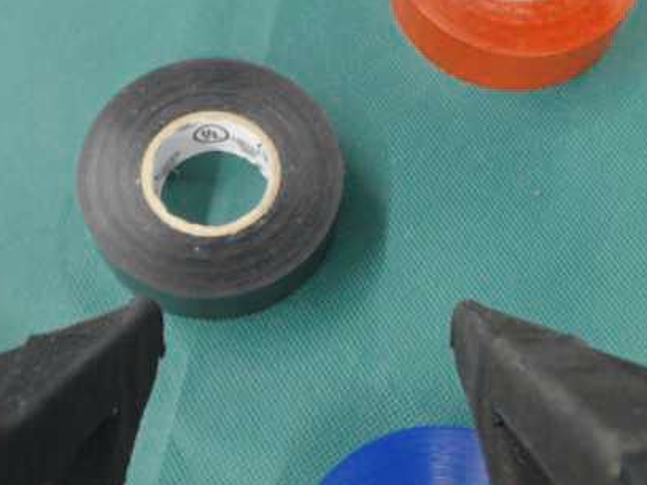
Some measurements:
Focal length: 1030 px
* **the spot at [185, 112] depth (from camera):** 27.8 cm
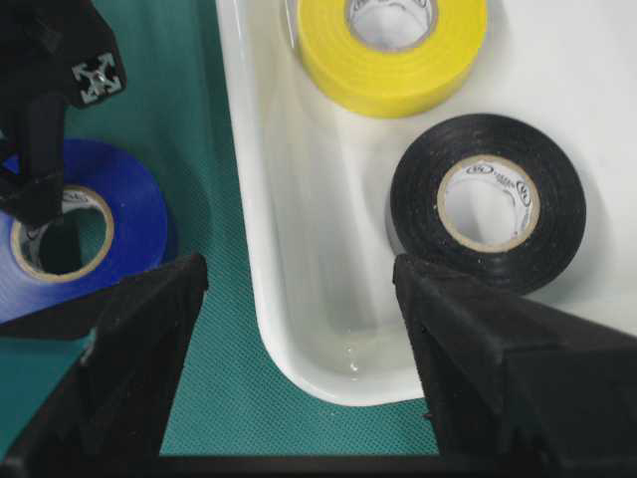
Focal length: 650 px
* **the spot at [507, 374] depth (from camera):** 8.9 cm
